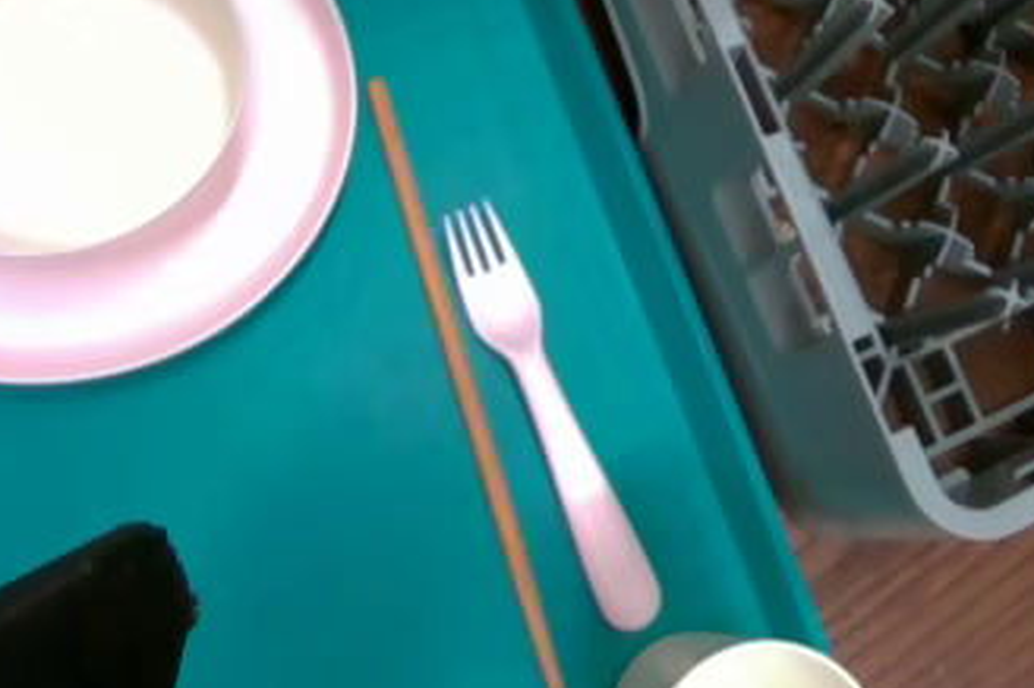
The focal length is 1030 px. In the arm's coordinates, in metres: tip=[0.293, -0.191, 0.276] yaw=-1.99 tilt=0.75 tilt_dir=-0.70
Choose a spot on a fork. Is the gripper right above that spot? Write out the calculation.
Fork: at (499, 298)
Spot straight below the gripper: (466, 508)
Error right in the picture ≈ 0.006 m
Error up in the picture ≈ 0.074 m
Picture right, in the arm's axes = (cos(yaw), sin(yaw)) = (cos(-1.99), sin(-1.99)) = (-0.407, -0.913)
Picture up, in the arm's axes = (-sin(yaw), cos(yaw)) = (0.913, -0.407)
Move = error right × picture right + error up × picture up = 0.006 × (-0.407, -0.913) + 0.074 × (0.913, -0.407) = (0.065, -0.036) m
Target = tip + move = (0.293, -0.191) + (0.065, -0.036) = (0.358, -0.227) m
Distance to move = √(0.065² + (-0.036)²) = 0.074 m
Lined up (within 0.02 m)? 0.074 ≥ 0.02, so no
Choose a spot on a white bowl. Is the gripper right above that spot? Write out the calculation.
White bowl: at (29, 42)
Spot straight below the gripper: (466, 508)
Error right in the picture ≈ -0.159 m
Error up in the picture ≈ 0.153 m
Picture right, in the arm's axes = (cos(yaw), sin(yaw)) = (cos(-1.99), sin(-1.99)) = (-0.407, -0.913)
Picture up, in the arm's axes = (-sin(yaw), cos(yaw)) = (0.913, -0.407)
Move = error right × picture right + error up × picture up = -0.159 × (-0.407, -0.913) + 0.153 × (0.913, -0.407) = (0.204, 0.083) m
Target = tip + move = (0.293, -0.191) + (0.204, 0.083) = (0.497, -0.108) m
Distance to move = √(0.204² + 0.083²) = 0.220 m
Lined up (within 0.02 m)? 0.220 ≥ 0.02, so no
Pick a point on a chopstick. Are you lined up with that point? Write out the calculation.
Chopstick: at (379, 89)
Spot straight below the gripper: (466, 508)
Error right in the picture ≈ -0.041 m
Error up in the picture ≈ 0.149 m
Picture right, in the arm's axes = (cos(yaw), sin(yaw)) = (cos(-1.99), sin(-1.99)) = (-0.407, -0.913)
Picture up, in the arm's axes = (-sin(yaw), cos(yaw)) = (0.913, -0.407)
Move = error right × picture right + error up × picture up = -0.041 × (-0.407, -0.913) + 0.149 × (0.913, -0.407) = (0.153, -0.023) m
Target = tip + move = (0.293, -0.191) + (0.153, -0.023) = (0.446, -0.214) m
Distance to move = √(0.153² + (-0.023)²) = 0.155 m
Lined up (within 0.02 m)? 0.155 ≥ 0.02, so no
